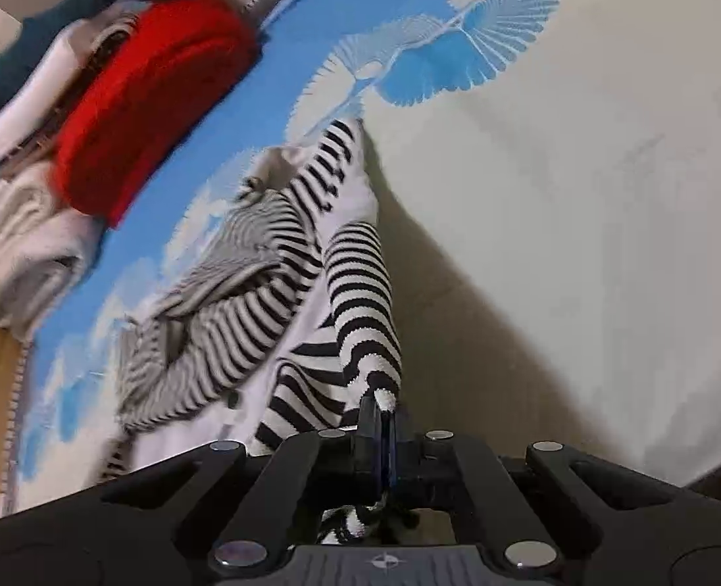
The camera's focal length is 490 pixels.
Tell me the distance between the camera and pixel [64, 27]. (in inches) 37.3 inches or so.
Looking at this photo, what's the depth of pixel [407, 120]? (in inches) It's 20.2 inches away.
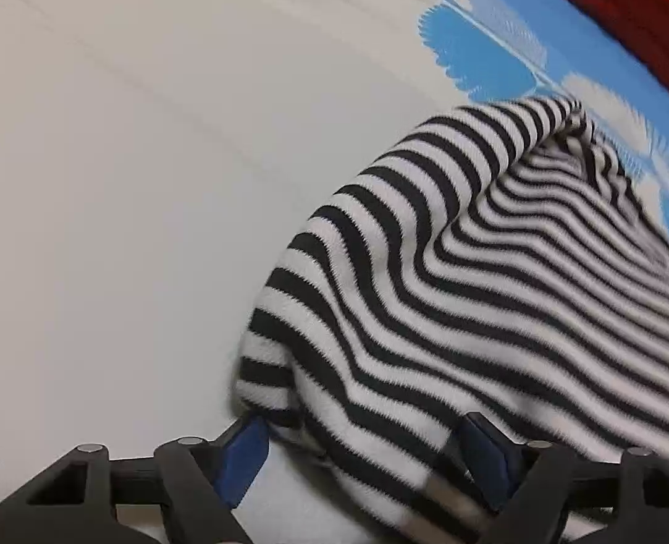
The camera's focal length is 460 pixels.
Tell me the distance between the camera and pixel [631, 514]. (in inches) 2.3 inches or so.
Looking at this photo, what's the depth of pixel [202, 507]? (in inches) It's 2.8 inches away.
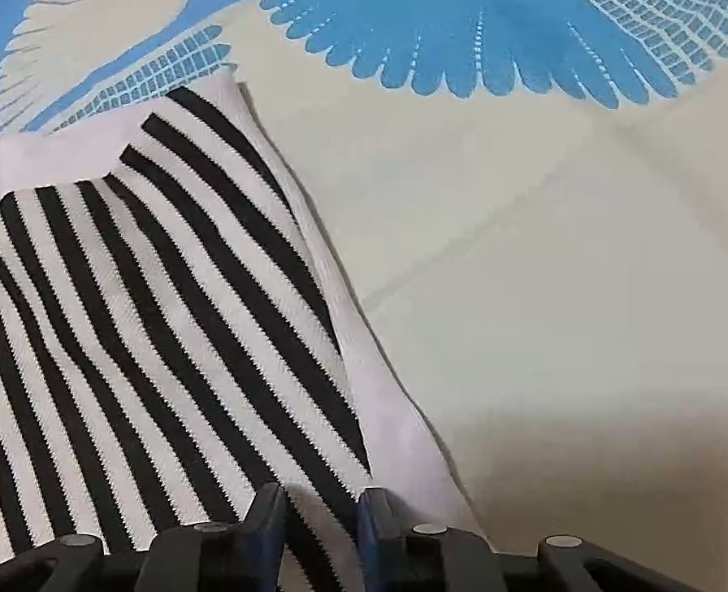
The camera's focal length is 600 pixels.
Tell me the distance between the camera and pixel [287, 372]. (in inches) 7.2 inches or so.
Looking at this photo, what's the depth of pixel [348, 20]? (in inches) It's 9.7 inches away.
